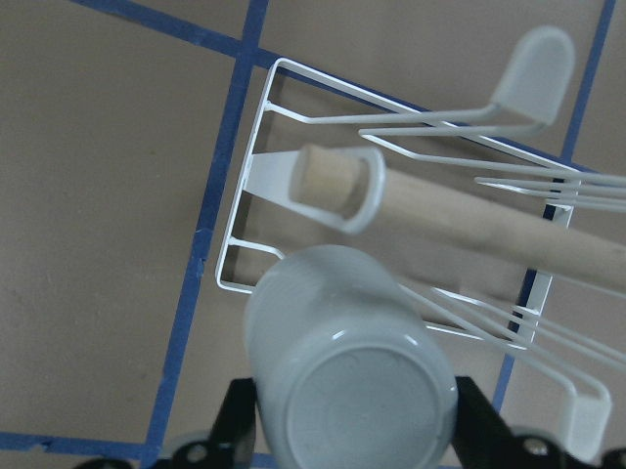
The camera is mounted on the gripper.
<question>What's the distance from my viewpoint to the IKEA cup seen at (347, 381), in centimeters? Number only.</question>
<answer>13.2</answer>
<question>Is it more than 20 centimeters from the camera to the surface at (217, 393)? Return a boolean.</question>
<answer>True</answer>
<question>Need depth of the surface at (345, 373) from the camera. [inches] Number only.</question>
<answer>5.2</answer>
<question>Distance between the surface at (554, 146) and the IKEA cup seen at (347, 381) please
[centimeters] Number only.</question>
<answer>26.5</answer>
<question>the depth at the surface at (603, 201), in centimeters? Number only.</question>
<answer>33.1</answer>
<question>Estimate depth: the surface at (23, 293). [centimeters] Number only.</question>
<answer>23.7</answer>
